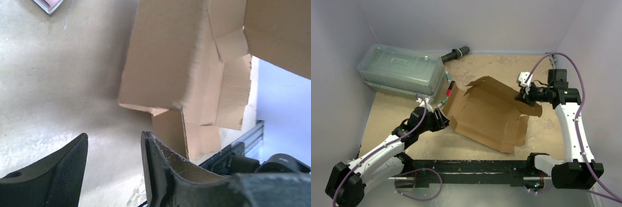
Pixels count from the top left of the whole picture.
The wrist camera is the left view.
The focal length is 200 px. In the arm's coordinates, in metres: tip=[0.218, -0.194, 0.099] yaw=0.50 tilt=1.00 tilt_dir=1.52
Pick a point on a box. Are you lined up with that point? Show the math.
Box: pixel (187, 68)
Going straight down, the gripper lands at: (69, 120)
Offset right in the picture ≈ 0.051 m
Offset up in the picture ≈ 0.051 m
Picture right, in the arm's axes = (cos(yaw), sin(yaw)) = (cos(0.50), sin(0.50)) = (0.878, 0.479)
Picture up, in the arm's axes = (-sin(yaw), cos(yaw)) = (-0.479, 0.878)
Move = offset right * picture right + offset up * picture up = 0.051 * (0.878, 0.479) + 0.051 * (-0.479, 0.878) = (0.020, 0.069) m
New position = tip + move = (0.218, -0.194) + (0.020, 0.069) = (0.238, -0.125) m
Distance to move = sqrt(0.020^2 + 0.069^2) = 0.072 m
Lined up (within 0.02 m)? 0.072 >= 0.02, so no
